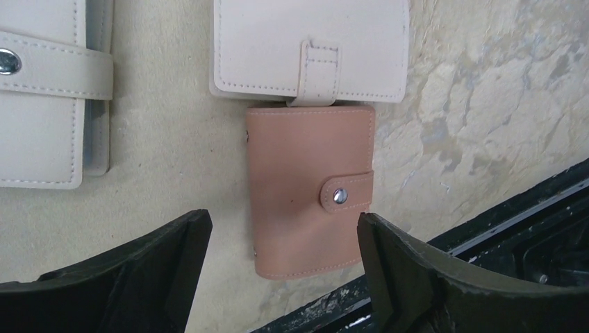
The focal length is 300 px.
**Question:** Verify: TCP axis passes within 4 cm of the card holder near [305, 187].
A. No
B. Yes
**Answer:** B

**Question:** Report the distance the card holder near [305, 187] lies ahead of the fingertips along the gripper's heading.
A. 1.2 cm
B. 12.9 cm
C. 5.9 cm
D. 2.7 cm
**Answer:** D

